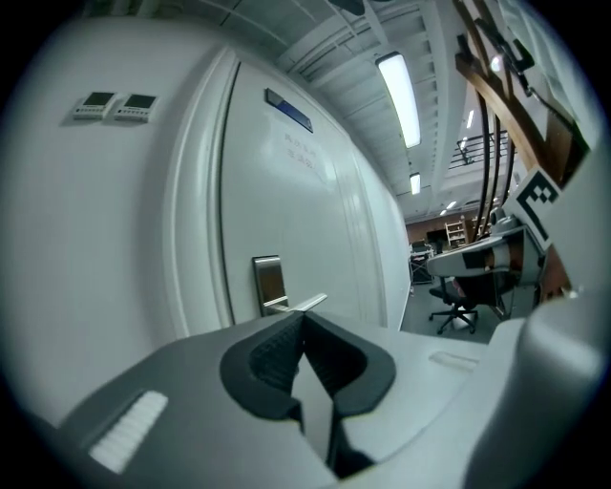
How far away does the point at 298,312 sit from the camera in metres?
0.101

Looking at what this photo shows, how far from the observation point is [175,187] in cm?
18.8

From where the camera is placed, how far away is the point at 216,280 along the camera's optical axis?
23.7 centimetres

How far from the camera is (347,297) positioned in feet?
1.778

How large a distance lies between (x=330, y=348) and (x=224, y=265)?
24.3cm

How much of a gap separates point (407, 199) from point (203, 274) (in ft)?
12.750

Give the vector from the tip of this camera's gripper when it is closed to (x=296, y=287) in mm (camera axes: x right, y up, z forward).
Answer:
(-18, -53, 258)

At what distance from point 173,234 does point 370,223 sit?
996 mm

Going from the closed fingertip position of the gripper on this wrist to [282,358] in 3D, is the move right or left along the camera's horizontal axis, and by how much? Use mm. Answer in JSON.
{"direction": "left", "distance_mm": 19}

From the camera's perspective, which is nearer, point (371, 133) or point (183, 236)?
point (183, 236)

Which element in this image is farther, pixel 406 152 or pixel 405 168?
pixel 405 168

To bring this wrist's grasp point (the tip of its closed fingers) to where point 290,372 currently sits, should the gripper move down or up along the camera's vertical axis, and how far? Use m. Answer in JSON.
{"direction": "down", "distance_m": 0.036}

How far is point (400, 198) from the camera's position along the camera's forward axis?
2.858 m

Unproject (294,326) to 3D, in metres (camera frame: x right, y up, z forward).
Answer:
(-0.004, -0.055, 0.092)

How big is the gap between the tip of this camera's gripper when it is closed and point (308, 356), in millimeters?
35

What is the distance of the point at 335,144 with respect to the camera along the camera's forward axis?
0.762m

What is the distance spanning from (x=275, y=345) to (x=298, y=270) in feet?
1.017

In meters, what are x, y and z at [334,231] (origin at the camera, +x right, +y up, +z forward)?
(0.135, 0.059, 0.555)

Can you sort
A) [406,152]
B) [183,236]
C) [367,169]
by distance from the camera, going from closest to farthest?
[183,236]
[367,169]
[406,152]

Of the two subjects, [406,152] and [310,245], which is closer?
[310,245]

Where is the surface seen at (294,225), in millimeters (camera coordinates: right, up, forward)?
(-17, 58, 401)

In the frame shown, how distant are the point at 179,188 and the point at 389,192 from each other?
258.0 cm

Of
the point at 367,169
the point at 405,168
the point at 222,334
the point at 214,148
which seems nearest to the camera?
the point at 222,334

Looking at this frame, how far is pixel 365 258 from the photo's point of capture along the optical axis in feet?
2.436

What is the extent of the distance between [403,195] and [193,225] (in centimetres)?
378.3

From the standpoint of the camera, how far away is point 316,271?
0.435m

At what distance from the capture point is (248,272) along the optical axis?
283mm
